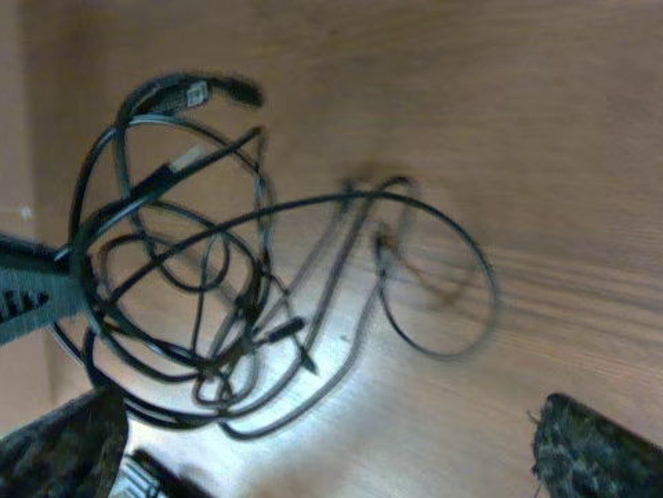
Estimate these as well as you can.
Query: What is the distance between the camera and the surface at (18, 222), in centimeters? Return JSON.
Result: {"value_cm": 81.4}
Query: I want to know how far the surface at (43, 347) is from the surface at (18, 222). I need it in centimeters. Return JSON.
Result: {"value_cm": 24.9}
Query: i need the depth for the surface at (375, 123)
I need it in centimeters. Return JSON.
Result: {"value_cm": 32.7}
